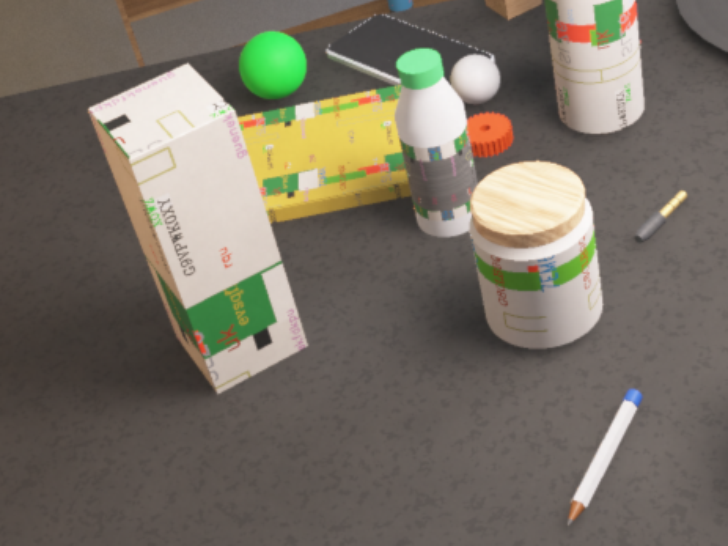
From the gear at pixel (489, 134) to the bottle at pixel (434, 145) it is 12.5 cm.
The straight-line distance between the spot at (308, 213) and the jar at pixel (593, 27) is 25.3 cm.
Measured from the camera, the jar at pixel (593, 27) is 98.8 cm away.
